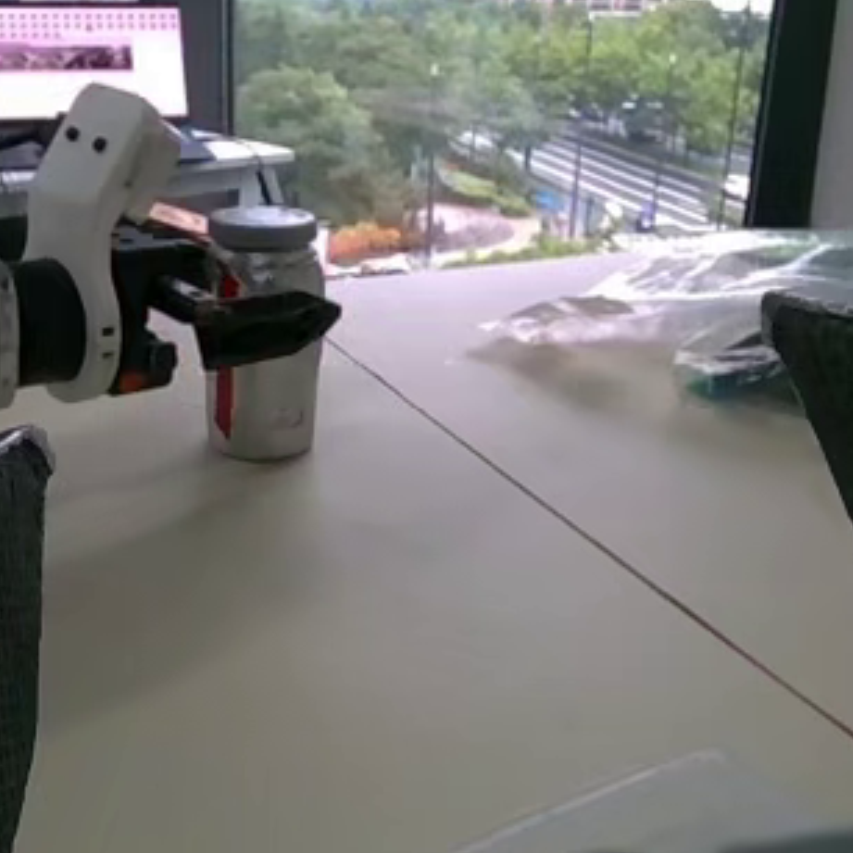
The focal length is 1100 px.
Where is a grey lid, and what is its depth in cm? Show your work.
Location: (237, 226)
Endpoints: (209, 229), (315, 229)
Apparent span = 315 - 209 = 106 px
Real span: about 4.5 cm
Depth = focal length * real span / apparent span = 1100 * 4.5 / 106 = 46.7 cm
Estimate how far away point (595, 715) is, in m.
0.34
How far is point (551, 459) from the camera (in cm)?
52.4
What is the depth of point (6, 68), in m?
1.71
